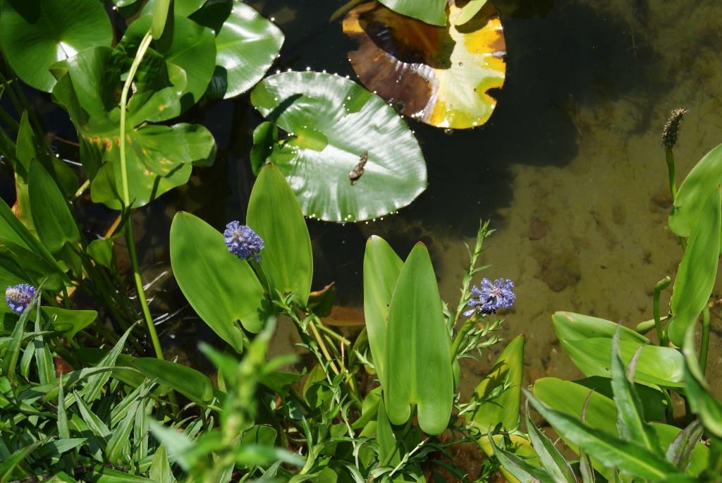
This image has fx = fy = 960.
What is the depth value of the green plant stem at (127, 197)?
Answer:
Depth: 0.902 metres.
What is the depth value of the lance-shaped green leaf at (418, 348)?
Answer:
Depth: 0.761 metres.
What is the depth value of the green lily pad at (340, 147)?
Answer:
Depth: 1.043 metres.
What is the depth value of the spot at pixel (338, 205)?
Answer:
Depth: 1.032 metres.
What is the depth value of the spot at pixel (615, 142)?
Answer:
Depth: 1.118 metres.
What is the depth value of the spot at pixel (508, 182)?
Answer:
Depth: 1.107 metres.
